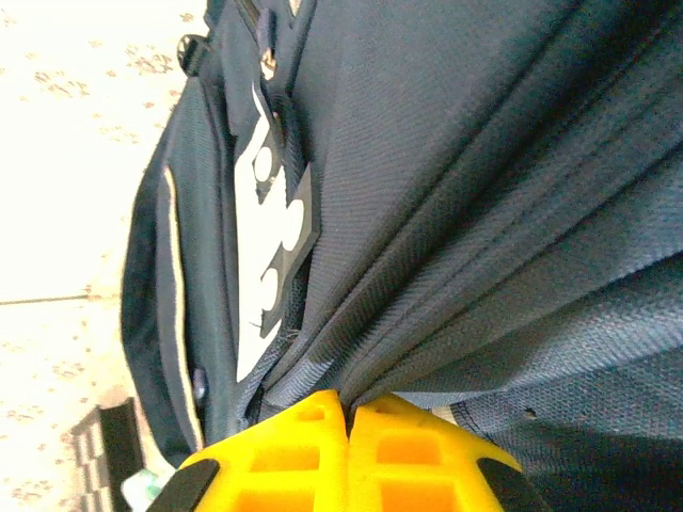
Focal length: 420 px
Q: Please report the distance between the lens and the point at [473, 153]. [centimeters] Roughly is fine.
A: 7
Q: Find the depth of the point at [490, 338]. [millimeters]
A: 71
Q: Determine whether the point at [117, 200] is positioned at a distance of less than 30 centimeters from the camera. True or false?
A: False
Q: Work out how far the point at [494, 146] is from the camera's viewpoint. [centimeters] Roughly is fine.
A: 6
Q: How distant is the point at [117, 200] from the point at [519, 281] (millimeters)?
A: 633
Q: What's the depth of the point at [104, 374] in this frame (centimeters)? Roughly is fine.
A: 68
